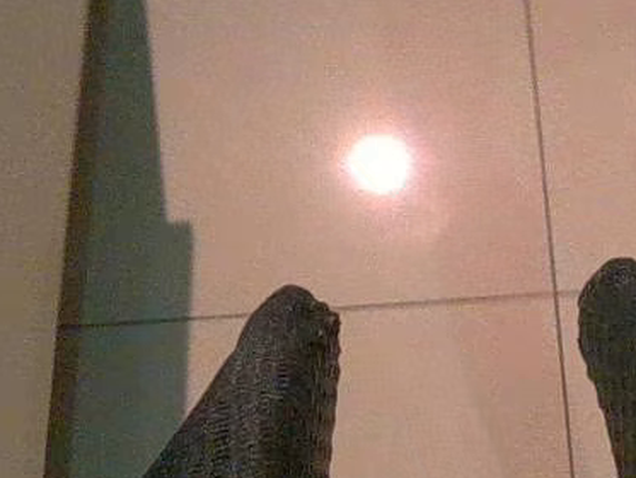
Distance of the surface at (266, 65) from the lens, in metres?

About 0.861 m

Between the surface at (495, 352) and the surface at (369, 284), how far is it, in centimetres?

About 15.1 cm

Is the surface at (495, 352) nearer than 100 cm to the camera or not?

Yep

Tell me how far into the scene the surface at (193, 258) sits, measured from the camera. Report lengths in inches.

About 31.8 in

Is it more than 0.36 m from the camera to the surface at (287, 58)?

Yep

